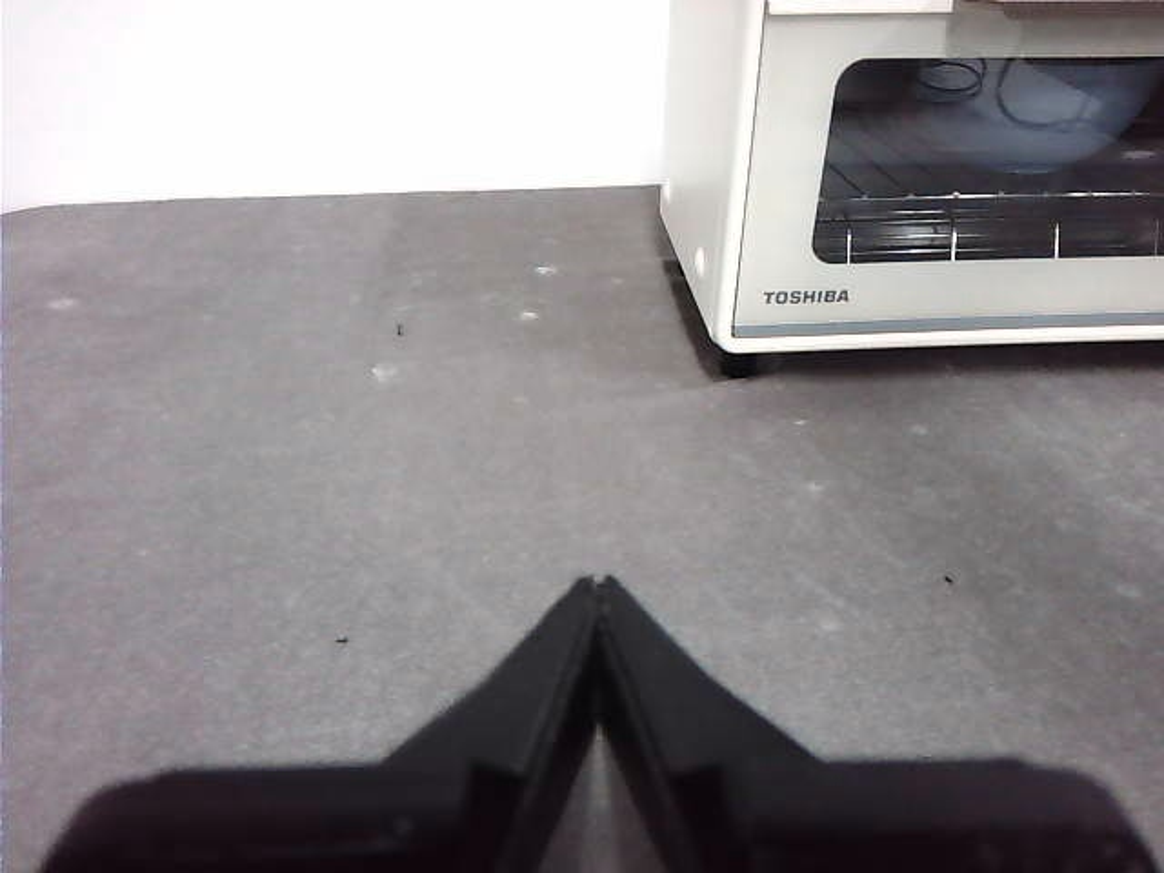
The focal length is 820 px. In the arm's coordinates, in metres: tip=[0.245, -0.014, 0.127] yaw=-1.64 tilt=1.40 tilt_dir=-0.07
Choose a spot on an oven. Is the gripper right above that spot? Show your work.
Oven: at (910, 273)
Going straight down, the gripper lands: below the image
Offset right in the image: about 0.146 m
Offset up in the image: about 0.283 m
Image right, in the arm's axes = (cos(yaw), sin(yaw)) = (cos(-1.64), sin(-1.64)) = (-0.069, -0.998)
Image up, in the arm's axes = (-sin(yaw), cos(yaw)) = (0.998, -0.069)
Move = offset right * image right + offset up * image up = 0.146 * (-0.069, -0.998) + 0.283 * (0.998, -0.069) = (0.272, -0.165) m
New position = tip + move = (0.245, -0.014) + (0.272, -0.165) = (0.517, -0.179) m
Distance to move = sqrt(0.272^2 + (-0.165)^2) = 0.318 m
Lined up (within 0.02 m)? 0.318 >= 0.02, so no
